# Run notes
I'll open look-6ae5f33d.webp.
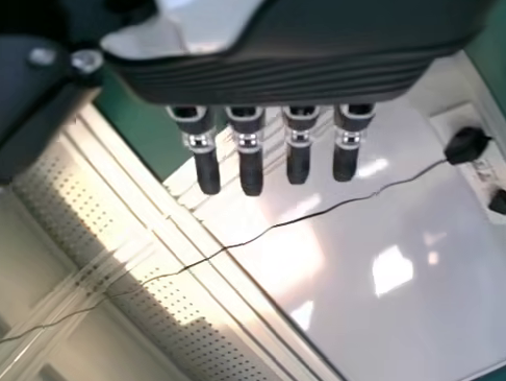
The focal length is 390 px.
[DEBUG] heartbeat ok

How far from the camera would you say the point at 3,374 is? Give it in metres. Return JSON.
{"value_m": 0.61}

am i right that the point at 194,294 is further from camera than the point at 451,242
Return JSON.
{"value": true}

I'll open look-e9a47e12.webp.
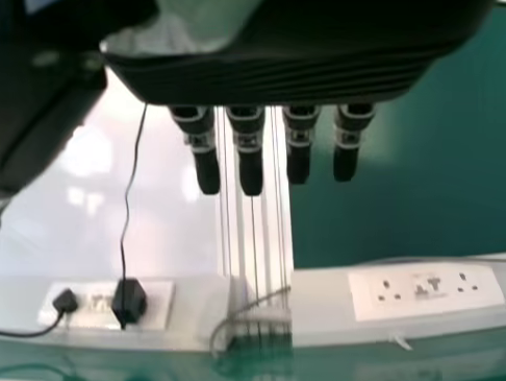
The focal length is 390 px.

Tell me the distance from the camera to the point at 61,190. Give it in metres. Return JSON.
{"value_m": 0.67}

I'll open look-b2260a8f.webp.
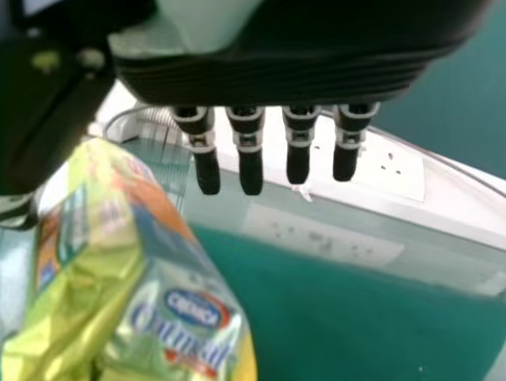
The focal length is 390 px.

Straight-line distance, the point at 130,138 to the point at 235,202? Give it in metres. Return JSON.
{"value_m": 0.23}

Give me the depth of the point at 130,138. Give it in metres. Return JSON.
{"value_m": 0.50}

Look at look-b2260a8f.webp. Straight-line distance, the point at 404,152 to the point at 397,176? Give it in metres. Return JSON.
{"value_m": 0.05}

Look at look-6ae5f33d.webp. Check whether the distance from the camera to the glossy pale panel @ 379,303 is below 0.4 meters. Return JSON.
{"value": false}

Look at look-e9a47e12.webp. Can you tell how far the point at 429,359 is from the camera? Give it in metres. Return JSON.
{"value_m": 0.38}

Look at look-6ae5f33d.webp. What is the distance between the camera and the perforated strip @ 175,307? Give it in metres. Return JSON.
{"value_m": 0.88}

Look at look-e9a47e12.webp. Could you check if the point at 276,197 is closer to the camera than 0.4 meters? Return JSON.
{"value": false}

